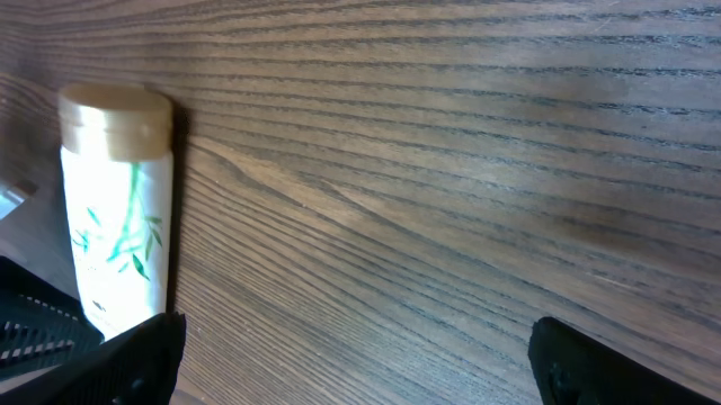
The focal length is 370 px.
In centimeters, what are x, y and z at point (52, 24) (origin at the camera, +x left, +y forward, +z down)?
(20.9, 24.8, -12.1)

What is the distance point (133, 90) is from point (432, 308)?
0.19 metres

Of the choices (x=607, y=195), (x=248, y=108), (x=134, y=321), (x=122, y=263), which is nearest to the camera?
(x=607, y=195)

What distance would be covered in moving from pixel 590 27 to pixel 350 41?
83mm

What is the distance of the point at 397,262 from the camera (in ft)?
0.50

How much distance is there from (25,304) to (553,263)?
0.941ft

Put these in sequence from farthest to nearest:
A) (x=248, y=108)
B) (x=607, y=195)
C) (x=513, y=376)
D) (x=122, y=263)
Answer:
(x=122, y=263), (x=248, y=108), (x=513, y=376), (x=607, y=195)

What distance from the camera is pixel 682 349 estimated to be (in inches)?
4.41

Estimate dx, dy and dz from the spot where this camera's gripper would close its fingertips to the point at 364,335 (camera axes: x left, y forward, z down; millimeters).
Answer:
(-4, 73, 27)

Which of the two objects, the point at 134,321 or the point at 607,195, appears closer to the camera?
the point at 607,195

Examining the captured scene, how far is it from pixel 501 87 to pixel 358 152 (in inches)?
2.35

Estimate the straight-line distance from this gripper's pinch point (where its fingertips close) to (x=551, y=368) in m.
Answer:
0.05

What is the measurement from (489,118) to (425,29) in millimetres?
40

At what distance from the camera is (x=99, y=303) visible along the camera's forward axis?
22.1 centimetres

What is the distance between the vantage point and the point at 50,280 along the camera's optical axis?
1.038 feet

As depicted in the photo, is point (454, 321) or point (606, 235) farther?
point (454, 321)

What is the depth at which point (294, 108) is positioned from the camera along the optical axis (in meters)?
0.17

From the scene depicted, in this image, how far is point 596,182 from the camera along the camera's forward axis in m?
0.12

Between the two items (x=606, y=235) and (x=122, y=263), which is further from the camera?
(x=122, y=263)

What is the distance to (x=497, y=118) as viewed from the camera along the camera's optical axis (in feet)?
0.41

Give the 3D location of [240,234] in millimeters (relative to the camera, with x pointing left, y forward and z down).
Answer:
(62, 195, 18)

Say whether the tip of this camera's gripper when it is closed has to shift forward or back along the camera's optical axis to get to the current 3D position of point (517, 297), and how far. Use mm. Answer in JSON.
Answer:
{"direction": "forward", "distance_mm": 38}

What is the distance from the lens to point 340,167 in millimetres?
159

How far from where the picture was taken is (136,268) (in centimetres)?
20.6

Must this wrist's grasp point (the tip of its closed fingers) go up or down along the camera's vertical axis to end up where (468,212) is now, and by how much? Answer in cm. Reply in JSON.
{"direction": "up", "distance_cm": 3.1}

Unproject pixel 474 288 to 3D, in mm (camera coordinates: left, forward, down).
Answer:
(-45, 140, 34)

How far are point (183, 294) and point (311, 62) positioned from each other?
0.542ft
